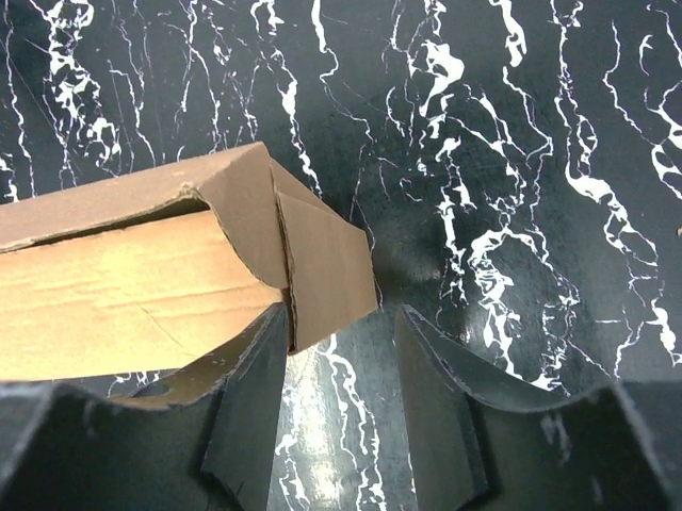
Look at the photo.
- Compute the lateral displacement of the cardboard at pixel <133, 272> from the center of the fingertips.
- Left: 8.4 centimeters.
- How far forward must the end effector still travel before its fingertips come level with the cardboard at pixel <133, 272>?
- About 2.4 centimeters.
